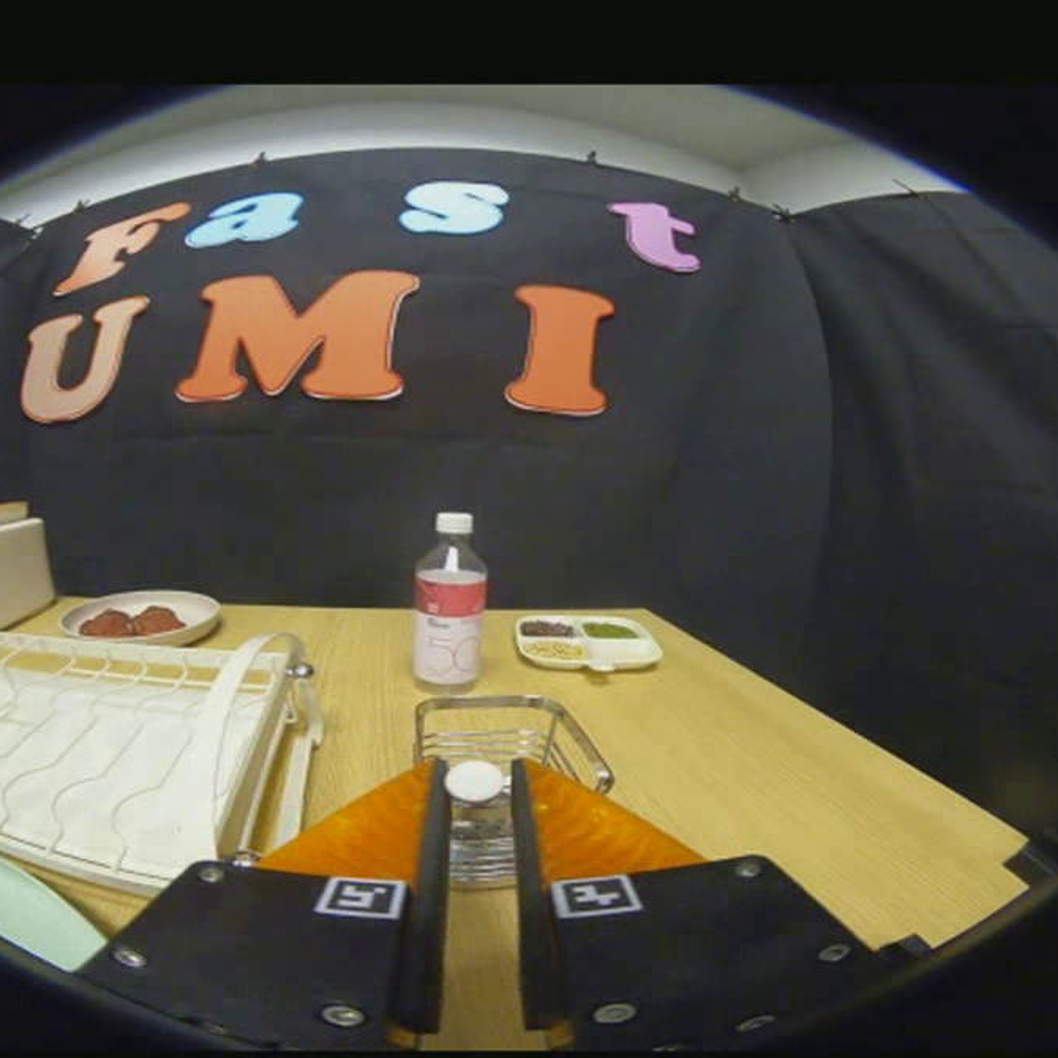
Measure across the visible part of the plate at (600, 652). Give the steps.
Real size ~ 15.9 cm
Edges: (514, 640), (658, 644)
Size in pixels = sqrt((658 - 514)**2 + (644 - 640)**2) = 144 px
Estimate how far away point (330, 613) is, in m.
0.653
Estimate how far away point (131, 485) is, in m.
0.633
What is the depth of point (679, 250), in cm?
61.1
